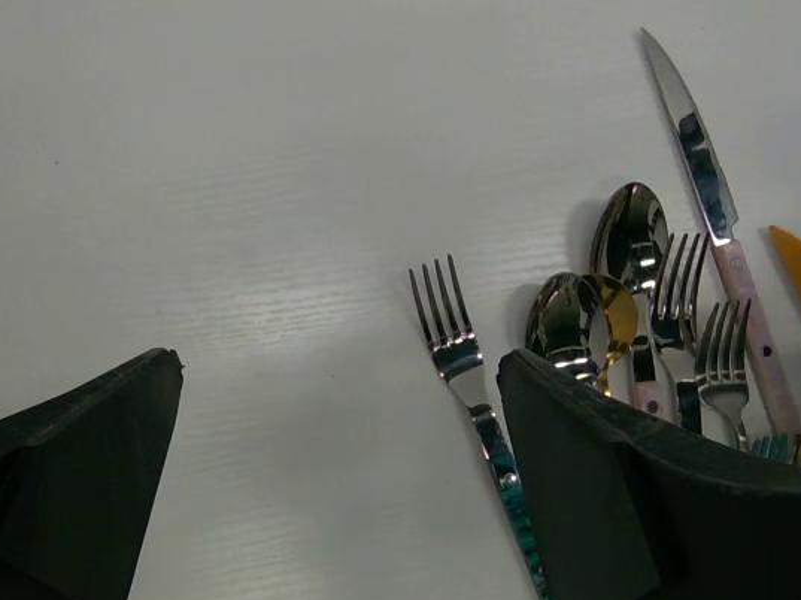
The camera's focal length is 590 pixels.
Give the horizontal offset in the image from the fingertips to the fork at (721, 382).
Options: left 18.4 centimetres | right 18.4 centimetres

right 18.4 centimetres

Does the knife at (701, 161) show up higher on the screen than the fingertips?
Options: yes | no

yes

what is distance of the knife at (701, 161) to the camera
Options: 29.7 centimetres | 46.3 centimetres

29.7 centimetres

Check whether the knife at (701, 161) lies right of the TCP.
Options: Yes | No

Yes

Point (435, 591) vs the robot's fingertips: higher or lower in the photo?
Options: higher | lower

lower

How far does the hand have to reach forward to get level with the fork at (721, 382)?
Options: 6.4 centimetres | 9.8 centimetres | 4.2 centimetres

6.4 centimetres

